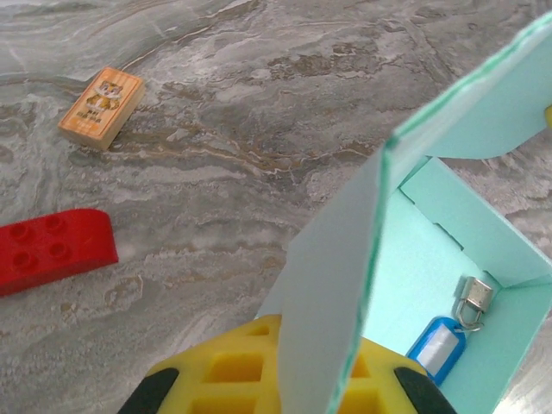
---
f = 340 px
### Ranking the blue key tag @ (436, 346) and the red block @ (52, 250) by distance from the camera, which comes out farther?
The blue key tag

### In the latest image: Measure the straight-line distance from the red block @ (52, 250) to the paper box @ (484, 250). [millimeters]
259 millimetres

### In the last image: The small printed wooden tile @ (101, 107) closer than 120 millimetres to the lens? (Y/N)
N

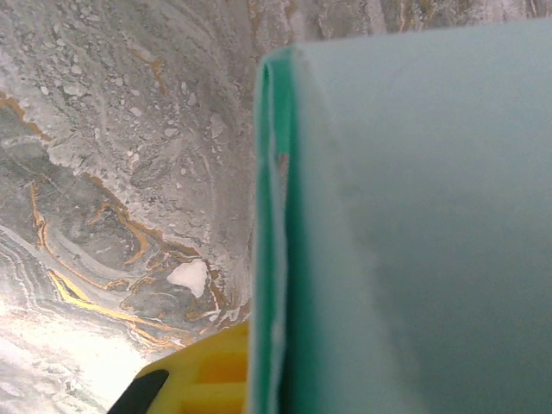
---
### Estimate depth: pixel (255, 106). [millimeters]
161 millimetres

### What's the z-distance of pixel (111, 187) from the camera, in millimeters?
142 millimetres

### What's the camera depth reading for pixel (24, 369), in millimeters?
145 millimetres

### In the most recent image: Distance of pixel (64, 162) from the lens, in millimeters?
132 millimetres

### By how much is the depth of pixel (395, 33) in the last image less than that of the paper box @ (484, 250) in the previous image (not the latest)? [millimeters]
32 millimetres

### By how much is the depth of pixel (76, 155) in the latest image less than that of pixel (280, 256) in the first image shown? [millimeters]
86 millimetres

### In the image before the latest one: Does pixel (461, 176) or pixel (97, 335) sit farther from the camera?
Pixel (461, 176)

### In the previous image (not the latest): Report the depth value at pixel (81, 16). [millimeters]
280 millimetres

